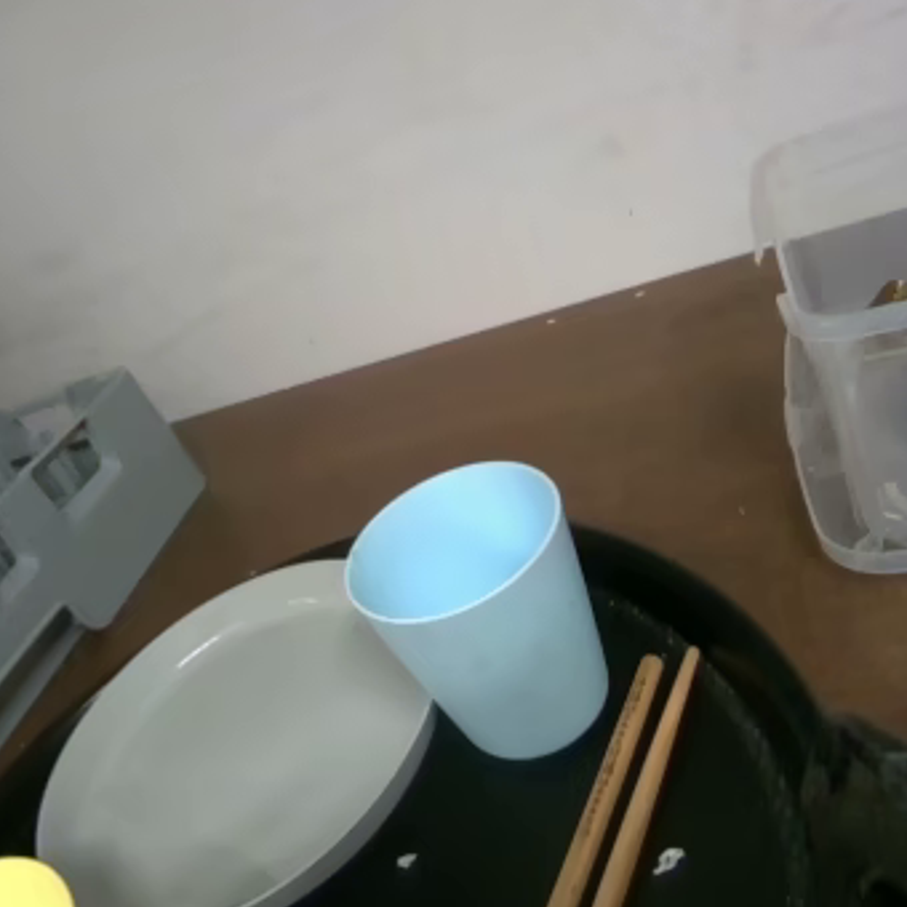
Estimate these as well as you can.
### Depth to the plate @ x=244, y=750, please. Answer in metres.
0.373m.

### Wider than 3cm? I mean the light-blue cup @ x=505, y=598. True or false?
True.

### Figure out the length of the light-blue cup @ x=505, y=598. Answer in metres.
0.102m.

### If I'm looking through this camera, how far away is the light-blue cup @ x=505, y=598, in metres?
0.256m.

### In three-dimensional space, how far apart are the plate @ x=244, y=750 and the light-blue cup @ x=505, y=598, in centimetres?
17.5cm.

